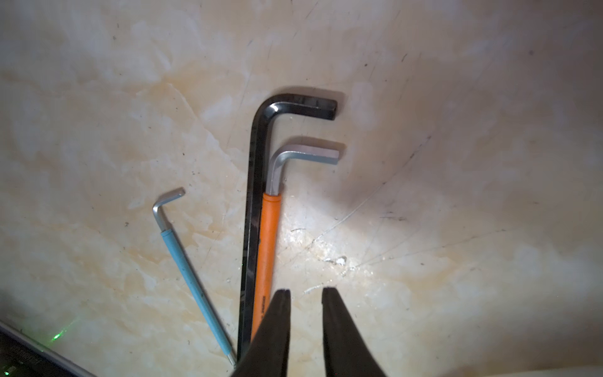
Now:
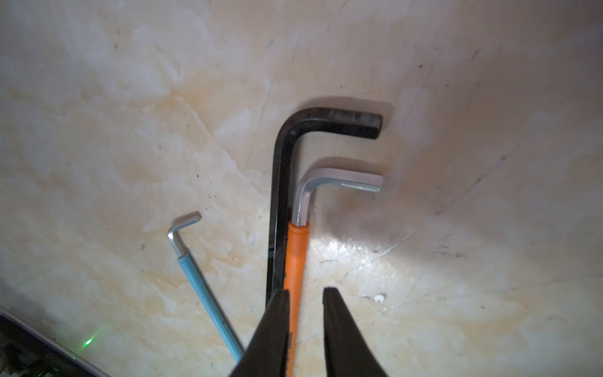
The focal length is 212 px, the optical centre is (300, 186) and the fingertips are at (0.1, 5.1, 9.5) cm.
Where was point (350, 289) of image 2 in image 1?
[316, 254]
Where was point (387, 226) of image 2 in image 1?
[344, 196]
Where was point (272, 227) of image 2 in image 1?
[249, 200]
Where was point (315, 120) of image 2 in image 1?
[284, 103]
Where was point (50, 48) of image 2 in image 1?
[51, 36]
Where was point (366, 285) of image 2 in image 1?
[329, 249]
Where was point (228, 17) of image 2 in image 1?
[215, 19]
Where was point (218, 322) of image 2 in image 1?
[197, 295]
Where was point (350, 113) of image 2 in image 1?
[313, 99]
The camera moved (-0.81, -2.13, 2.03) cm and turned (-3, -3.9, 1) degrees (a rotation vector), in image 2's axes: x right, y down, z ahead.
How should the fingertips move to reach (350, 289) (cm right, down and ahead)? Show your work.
Same point in image 1: (316, 254)
Lens distortion: small
Without the rotation = (316, 254) rotated by (3, 3.9, -1) degrees = (331, 242)
Disparity in y = 242 - 289 = -47 px
Pixels from centre = 242 - 186 = 56 px
Depth = (focal length * move down - pixels from centre * move ahead) / disparity = (212 * (-2.13) - 56 * 2.03) / (-47) = (-451.56 - 113.68) / (-47) = -565.24 / (-47) = 12.0 cm
Right of the camera ≈ 2.8 cm
Down from the camera ≈ 5.4 cm
Offset = (right, down, depth) - fingertips = (2.8, 5.4, 12.0) - (0.1, 5.1, 9.5) = (2.7, 0.3, 2.5) cm
Between the fingers? no
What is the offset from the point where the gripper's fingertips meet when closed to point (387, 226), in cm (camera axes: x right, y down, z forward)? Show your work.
Same point in image 1: (344, 196)
Lens distortion: small
Without the rotation = (344, 196) rotated by (3, 3.9, -1) degrees = (359, 184)
Disparity in y = 184 - 226 = -42 px
Pixels from centre = 184 - 186 = -2 px
Depth = (focal length * move down - pixels from centre * move ahead) / disparity = (212 * (-2.13) - (-2) * 2.03) / (-42) = (-451.56 - (-4.06)) / (-42) = -447.5 / (-42) = 10.7 cm
Right of the camera = (x - centre x) * depth / focal length = (387 - 300) * 10.7 / 212 = 4.4 cm
Down from the camera = (y - centre y) * depth / focal length = (226 - 186) * 10.7 / 212 = 2.0 cm
Offset = (right, down, depth) - fingertips = (4.4, 2.0, 10.7) - (0.1, 5.1, 9.5) = (4.3, -3.1, 1.2) cm
Between the fingers? no
